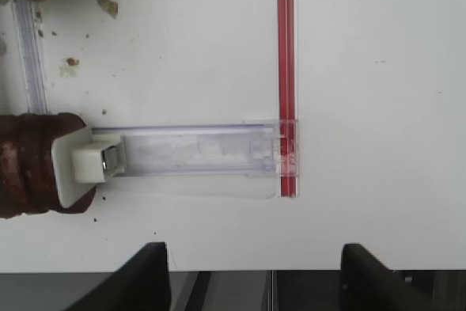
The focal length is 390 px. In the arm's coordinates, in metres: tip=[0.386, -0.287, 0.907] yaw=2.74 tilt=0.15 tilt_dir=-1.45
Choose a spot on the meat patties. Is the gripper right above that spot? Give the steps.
Meat patties: at (24, 162)
Going straight down, the gripper lands at: (269, 161)
Error right in the image ≈ -0.130 m
Error up in the image ≈ 0.010 m
Image right, in the arm's axes = (cos(yaw), sin(yaw)) = (cos(2.74), sin(2.74)) = (-0.920, 0.391)
Image up, in the arm's axes = (-sin(yaw), cos(yaw)) = (-0.391, -0.920)
Move = error right × image right + error up × image up = -0.130 × (-0.920, 0.391) + 0.010 × (-0.391, -0.920) = (0.116, -0.060) m
Goal = tip + move = (0.386, -0.287) + (0.116, -0.060) = (0.502, -0.347) m
Distance to move = √(0.116² + (-0.060)²) = 0.131 m
Lined up (within 0.02 m)? 0.131 ≥ 0.02, so no
